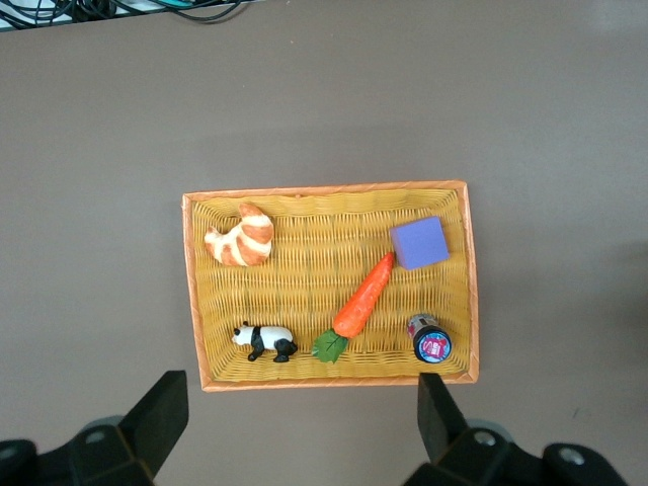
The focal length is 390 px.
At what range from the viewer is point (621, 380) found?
0.605 meters

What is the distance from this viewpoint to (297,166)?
23.73 inches

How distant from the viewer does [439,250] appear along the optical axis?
53.7 cm

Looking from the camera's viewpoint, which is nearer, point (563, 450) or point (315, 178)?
point (563, 450)

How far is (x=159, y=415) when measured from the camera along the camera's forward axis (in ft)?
0.411

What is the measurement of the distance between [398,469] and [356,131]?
1.761 feet

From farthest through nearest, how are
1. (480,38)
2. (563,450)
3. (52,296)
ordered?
(52,296) > (480,38) > (563,450)

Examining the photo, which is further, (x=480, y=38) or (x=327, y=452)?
(x=327, y=452)

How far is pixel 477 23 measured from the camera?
1.913ft

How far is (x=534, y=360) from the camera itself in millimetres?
607

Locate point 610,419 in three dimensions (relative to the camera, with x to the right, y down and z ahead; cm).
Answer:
(44.2, 27.0, 60.9)

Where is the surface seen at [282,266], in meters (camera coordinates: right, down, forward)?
(-0.068, 0.030, 0.608)

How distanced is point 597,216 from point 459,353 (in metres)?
0.301

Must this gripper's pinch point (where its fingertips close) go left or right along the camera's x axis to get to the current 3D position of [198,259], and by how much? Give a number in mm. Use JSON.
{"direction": "left", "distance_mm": 175}

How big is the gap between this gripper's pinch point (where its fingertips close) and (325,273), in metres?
0.444

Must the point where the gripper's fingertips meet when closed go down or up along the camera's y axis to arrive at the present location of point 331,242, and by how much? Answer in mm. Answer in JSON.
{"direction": "up", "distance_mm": 70}

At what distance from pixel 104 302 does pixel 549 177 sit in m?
0.720

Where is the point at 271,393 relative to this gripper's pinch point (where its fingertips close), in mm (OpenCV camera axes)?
(-78, 170, 458)

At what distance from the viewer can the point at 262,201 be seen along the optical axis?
0.565m

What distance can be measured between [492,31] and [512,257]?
341 millimetres

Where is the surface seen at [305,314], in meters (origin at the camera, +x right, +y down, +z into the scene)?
(-0.034, 0.104, 0.612)

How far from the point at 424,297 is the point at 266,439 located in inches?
13.38

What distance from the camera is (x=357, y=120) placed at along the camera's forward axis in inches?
23.47

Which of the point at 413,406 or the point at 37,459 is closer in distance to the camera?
the point at 37,459

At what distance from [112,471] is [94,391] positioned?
2.177 feet

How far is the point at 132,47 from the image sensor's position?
60.1 centimetres

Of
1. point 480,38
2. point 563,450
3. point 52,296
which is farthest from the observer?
point 52,296
